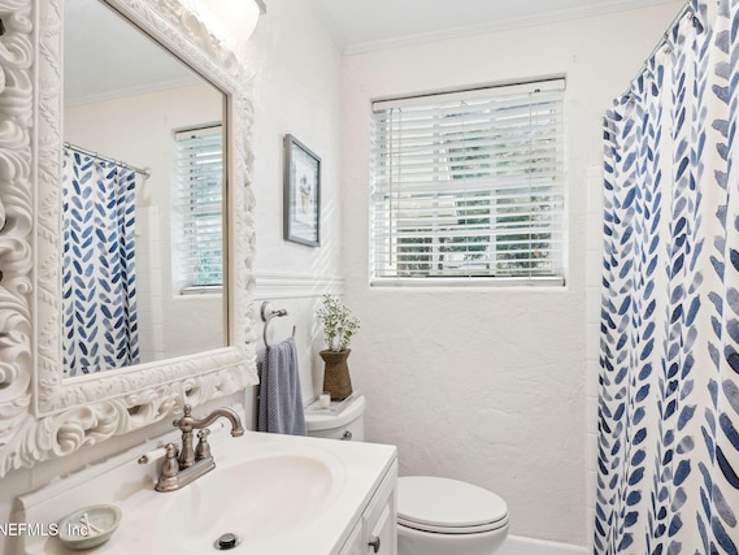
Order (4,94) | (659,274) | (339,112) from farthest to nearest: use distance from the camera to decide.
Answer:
(339,112) > (659,274) > (4,94)

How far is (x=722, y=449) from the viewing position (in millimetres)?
858

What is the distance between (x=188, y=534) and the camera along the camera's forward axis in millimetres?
842

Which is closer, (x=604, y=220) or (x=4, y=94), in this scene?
(x=4, y=94)

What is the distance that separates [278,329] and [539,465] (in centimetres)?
132

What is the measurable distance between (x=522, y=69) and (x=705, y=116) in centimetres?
121

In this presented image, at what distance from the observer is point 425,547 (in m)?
1.50

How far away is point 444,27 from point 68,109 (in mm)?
1818

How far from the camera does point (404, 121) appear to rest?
87.8 inches

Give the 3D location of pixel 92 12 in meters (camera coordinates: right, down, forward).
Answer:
(-0.50, -0.48, 0.80)

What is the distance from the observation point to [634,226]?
159 cm

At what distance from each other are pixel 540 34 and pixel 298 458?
203 cm

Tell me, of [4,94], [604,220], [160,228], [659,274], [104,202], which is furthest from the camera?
[604,220]

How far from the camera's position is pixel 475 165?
214cm

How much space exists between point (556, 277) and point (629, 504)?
930mm

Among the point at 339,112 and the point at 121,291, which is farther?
the point at 339,112

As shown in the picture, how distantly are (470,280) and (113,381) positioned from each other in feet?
5.32

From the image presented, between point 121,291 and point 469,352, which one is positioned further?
point 469,352

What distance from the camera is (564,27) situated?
1.98 metres

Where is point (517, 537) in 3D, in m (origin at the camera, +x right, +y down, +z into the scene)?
(0.66, 1.16, 1.99)

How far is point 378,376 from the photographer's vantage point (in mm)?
2160

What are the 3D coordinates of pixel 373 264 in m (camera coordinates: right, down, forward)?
(0.02, -0.07, 2.23)

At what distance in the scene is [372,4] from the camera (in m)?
1.90
